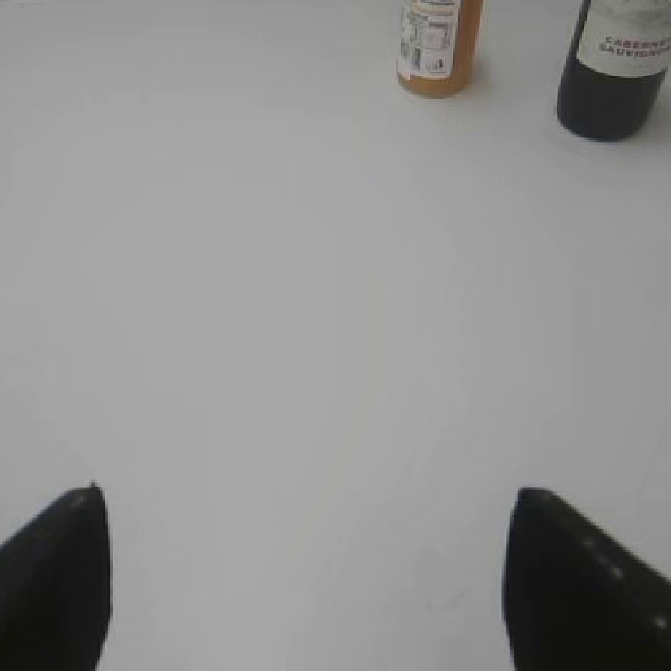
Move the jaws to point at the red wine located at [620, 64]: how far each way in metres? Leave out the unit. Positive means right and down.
(0.177, -0.061)
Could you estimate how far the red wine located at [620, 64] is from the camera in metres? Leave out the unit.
0.430
